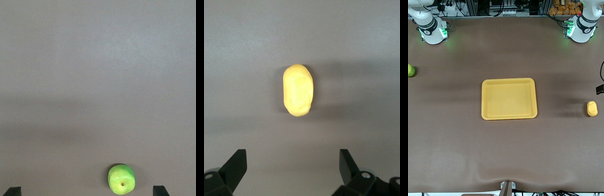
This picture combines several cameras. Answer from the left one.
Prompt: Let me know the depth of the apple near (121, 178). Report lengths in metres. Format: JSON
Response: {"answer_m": 0.611}

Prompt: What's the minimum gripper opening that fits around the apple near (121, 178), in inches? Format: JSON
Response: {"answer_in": 3.1}

